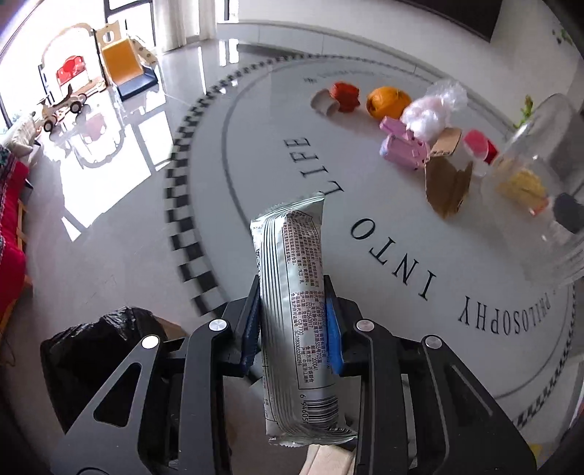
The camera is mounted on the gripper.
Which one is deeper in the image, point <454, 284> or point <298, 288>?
Point <454, 284>.
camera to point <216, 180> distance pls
171 mm.
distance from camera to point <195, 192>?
163 mm.
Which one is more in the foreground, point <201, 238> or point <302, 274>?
Point <302, 274>.
